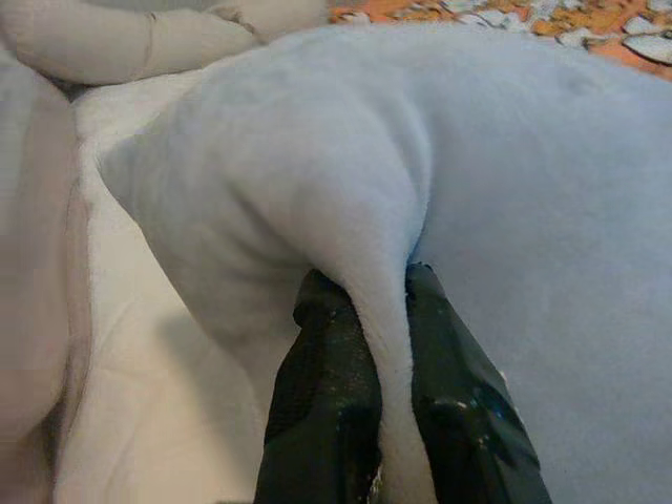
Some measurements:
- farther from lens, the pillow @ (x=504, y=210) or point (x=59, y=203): Point (x=59, y=203).
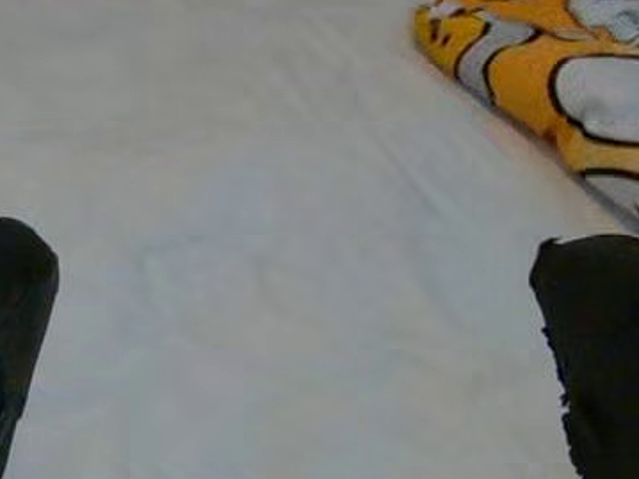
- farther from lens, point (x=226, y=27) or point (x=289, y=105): Point (x=226, y=27).
